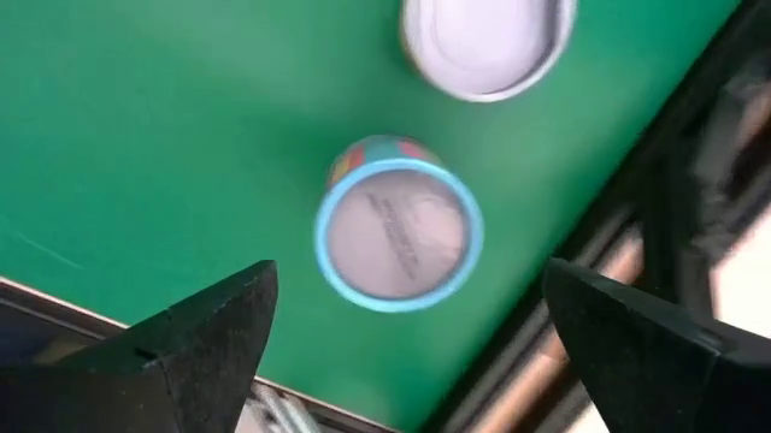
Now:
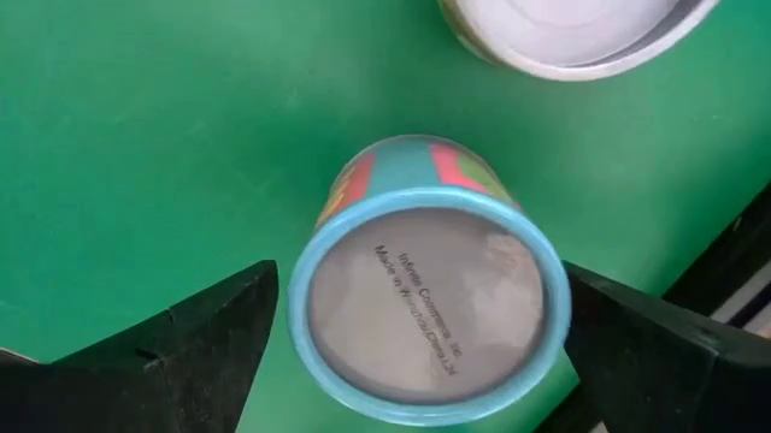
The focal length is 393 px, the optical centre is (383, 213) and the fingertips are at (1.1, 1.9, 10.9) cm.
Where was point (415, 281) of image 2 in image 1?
[390, 216]
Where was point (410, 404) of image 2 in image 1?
[386, 299]
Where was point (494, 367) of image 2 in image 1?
[440, 272]
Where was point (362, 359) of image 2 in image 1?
[357, 269]
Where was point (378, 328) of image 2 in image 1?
[368, 247]
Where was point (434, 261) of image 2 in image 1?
[401, 203]
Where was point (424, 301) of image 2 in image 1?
[396, 229]
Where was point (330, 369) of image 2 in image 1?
[339, 276]
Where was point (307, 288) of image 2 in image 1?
[325, 218]
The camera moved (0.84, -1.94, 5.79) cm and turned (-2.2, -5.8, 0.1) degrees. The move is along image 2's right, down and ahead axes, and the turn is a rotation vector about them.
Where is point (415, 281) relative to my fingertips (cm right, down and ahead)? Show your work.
In image 1: (390, 216)
Lens distortion: small
Without the rotation = (390, 216) rotated by (2.2, 5.8, -0.1) degrees = (430, 201)
Shift in y = 201 - 281 = -80 px
Pixels from centre = 201 - 213 = -12 px
Depth = (focal length · move down - pixels from centre · move ahead) / shift = (393 · (-1.94) - (-12) · 5.79) / (-80) = (-762.42 - (-69.48)) / (-80) = -692.94 / (-80) = 8.7 cm
Right of the camera = (x - centre x) · depth / focal length = (415 - 383) · 8.7 / 393 = 0.7 cm
Down from the camera = (y - centre y) · depth / focal length = (281 - 213) · 8.7 / 393 = 1.5 cm
Offset = (right, down, depth) - fingertips = (0.7, 1.5, 8.7) - (1.1, 1.9, 10.9) = (-0.4, -0.4, -2.2) cm
Between the fingers? maybe
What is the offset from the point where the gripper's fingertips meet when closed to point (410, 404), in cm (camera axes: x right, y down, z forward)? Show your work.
In image 1: (386, 299)
Lens distortion: small
Without the rotation = (386, 299) rotated by (2.2, 5.8, -0.1) degrees = (426, 284)
Shift in y = 284 - 404 = -120 px
Pixels from centre = 284 - 213 = 71 px
Depth = (focal length · move down - pixels from centre · move ahead) / shift = (393 · (-1.94) - 71 · 5.79) / (-120) = (-762.42 - 411.09) / (-120) = -1173.51 / (-120) = 9.8 cm
Right of the camera = (x - centre x) · depth / focal length = (410 - 383) · 9.8 / 393 = 0.7 cm
Down from the camera = (y - centre y) · depth / focal length = (404 - 213) · 9.8 / 393 = 4.8 cm
Offset = (right, down, depth) - fingertips = (0.7, 4.8, 9.8) - (1.1, 1.9, 10.9) = (-0.4, 2.9, -1.1) cm
Between the fingers? no
